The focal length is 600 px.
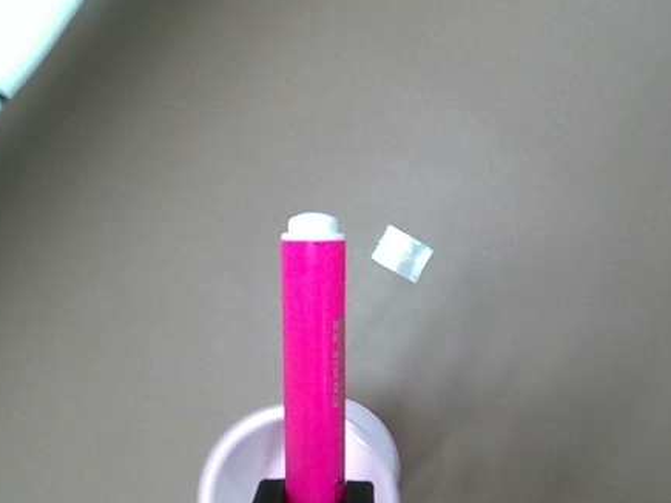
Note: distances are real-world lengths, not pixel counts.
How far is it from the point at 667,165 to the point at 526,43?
11.4 cm

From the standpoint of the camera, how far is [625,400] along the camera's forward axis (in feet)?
1.109

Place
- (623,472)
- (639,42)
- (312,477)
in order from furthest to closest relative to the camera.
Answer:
(639,42) > (623,472) > (312,477)

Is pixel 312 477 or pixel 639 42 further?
pixel 639 42

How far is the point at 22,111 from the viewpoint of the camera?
16.55 inches

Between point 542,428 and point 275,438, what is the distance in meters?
0.166

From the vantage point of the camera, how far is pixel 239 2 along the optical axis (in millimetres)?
411

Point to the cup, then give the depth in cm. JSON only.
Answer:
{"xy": [378, 454], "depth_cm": 27.2}

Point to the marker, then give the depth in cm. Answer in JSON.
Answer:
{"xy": [313, 377], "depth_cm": 13.4}

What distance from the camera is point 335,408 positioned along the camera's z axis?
0.137 meters

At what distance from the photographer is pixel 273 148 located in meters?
0.392

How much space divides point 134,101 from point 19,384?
0.202m

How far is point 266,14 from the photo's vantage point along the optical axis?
16.04 inches

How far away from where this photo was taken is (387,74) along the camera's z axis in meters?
0.390

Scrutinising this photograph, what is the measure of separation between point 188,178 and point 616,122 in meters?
0.271

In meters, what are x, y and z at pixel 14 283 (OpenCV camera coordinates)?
(-0.213, 0.021, 0.401)

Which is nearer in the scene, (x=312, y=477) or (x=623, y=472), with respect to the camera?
(x=312, y=477)

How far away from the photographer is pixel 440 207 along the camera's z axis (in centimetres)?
37.1

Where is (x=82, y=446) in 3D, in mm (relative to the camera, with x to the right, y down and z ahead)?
(-161, 125, 377)
